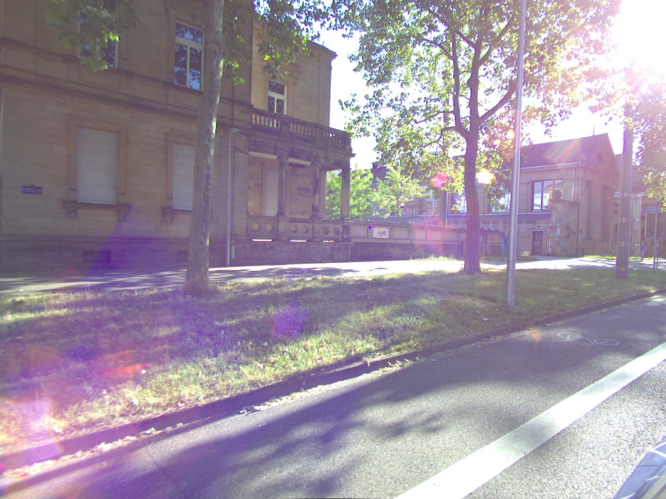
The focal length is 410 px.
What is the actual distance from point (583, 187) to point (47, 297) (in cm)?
3977

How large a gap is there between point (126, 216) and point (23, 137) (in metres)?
3.09

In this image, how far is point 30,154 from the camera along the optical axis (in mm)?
10691

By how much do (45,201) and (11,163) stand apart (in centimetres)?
112

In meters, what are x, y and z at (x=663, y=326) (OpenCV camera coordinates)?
(6.08, 1.36, 7.62)

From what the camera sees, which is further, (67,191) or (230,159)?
(230,159)

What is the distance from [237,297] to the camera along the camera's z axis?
7.80 m

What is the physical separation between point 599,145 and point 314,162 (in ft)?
104

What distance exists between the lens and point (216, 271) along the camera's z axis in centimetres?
1182

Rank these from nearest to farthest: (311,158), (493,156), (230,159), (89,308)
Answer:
(89,308)
(230,159)
(311,158)
(493,156)

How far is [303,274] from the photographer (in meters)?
12.1

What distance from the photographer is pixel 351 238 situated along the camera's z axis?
18.2 metres

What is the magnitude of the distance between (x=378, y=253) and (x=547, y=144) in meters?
30.8

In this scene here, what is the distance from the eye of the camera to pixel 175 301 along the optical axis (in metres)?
7.06

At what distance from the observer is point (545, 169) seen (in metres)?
38.2

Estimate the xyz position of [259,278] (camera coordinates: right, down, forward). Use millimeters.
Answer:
(-1795, 686, 10113)

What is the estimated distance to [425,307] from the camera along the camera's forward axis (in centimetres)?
768

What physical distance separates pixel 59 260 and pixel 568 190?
38.7 meters

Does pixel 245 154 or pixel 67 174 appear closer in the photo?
pixel 67 174

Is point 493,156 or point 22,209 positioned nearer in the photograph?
point 22,209

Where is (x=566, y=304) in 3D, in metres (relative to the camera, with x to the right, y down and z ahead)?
(5.16, 1.16, 9.17)

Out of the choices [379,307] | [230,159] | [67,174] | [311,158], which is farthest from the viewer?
[311,158]

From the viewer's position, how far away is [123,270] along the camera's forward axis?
1130cm
